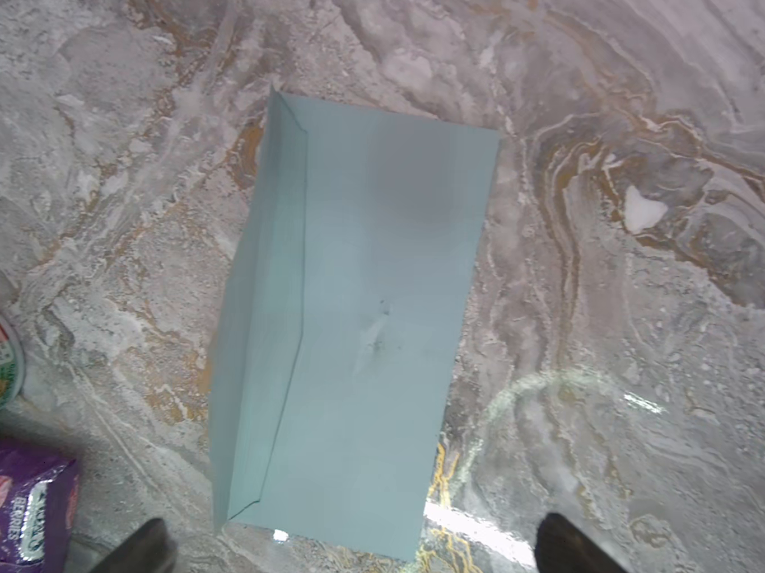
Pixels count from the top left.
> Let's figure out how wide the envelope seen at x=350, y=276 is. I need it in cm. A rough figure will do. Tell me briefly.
The span of the envelope seen at x=350, y=276 from edge to edge is 13 centimetres.
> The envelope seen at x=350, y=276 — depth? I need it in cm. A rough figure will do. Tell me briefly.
In camera coordinates, the envelope seen at x=350, y=276 has a depth of 20 centimetres.
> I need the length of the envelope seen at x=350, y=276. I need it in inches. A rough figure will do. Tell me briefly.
A ruler laid along the envelope seen at x=350, y=276 would read about 9 inches.
